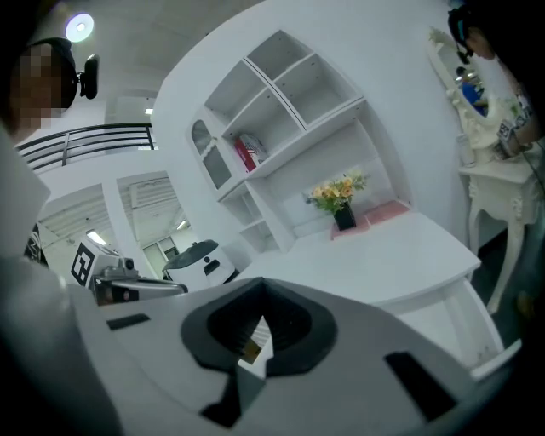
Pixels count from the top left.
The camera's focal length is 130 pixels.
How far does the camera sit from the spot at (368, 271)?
Approximately 31.3 centimeters.
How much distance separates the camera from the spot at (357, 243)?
The depth is 46.4 centimeters.
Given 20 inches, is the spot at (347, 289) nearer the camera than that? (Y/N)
Y
